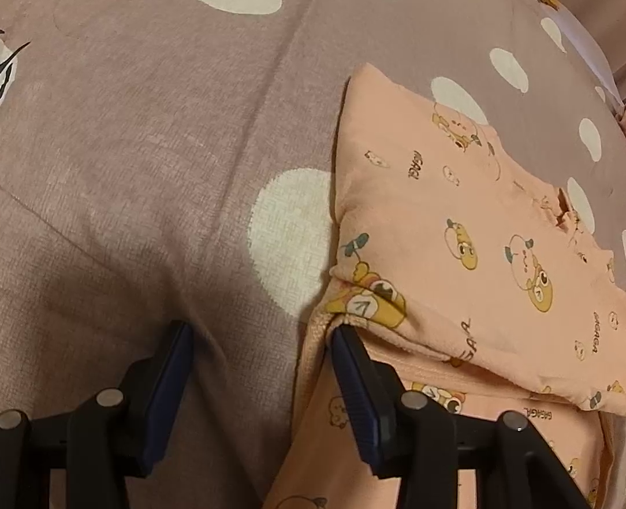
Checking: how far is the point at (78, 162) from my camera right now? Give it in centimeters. 11.0 centimeters.
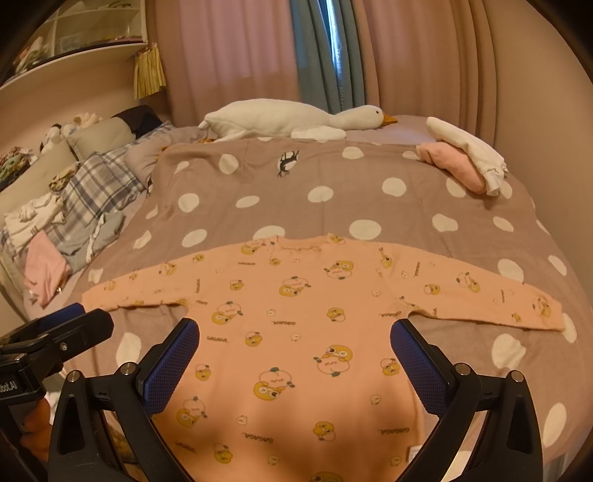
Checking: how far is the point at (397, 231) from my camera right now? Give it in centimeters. 43.9 centimeters.
